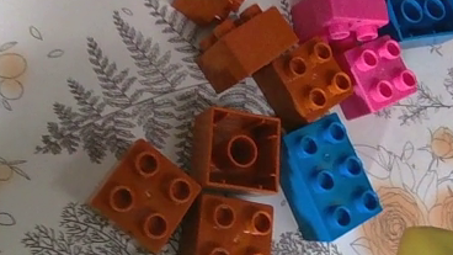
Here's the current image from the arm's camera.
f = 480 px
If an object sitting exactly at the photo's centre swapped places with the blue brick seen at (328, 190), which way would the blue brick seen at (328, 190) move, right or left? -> left
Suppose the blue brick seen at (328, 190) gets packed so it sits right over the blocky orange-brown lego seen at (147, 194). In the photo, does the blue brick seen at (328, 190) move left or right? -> left
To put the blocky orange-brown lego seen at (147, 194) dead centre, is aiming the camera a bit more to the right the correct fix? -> no
